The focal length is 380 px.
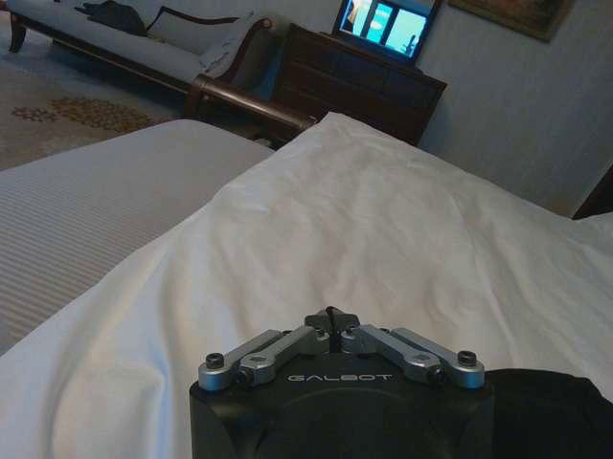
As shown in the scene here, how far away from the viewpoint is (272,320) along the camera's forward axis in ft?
1.094

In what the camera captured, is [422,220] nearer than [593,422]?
No

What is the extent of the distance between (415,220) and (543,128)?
3.018m

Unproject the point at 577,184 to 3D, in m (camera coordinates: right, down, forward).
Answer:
(2.256, -0.416, 3.159)

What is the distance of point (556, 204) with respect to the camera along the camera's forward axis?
325.2 centimetres

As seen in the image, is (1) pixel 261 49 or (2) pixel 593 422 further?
(1) pixel 261 49

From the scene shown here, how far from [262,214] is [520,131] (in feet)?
10.588

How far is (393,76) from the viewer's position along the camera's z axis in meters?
2.627

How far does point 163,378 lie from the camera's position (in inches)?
9.74

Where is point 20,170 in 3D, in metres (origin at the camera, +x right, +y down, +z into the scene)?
(-0.563, -0.123, 0.733)

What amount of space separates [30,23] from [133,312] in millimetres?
3368

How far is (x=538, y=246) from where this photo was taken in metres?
0.817

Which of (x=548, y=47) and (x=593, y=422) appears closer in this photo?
(x=593, y=422)

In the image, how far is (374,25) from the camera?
9.580 feet

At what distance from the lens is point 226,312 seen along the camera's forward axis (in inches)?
12.77

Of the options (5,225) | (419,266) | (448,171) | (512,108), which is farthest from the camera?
(512,108)

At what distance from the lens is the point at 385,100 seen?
2.696 meters

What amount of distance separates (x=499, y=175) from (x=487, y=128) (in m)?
0.425

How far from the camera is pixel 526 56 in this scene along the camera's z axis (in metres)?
2.859

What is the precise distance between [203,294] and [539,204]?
11.852 feet

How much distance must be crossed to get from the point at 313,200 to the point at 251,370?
502 mm

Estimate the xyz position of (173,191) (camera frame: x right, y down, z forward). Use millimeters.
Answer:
(-308, -96, 863)

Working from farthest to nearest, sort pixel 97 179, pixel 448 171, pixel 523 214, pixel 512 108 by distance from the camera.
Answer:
pixel 512 108, pixel 448 171, pixel 523 214, pixel 97 179
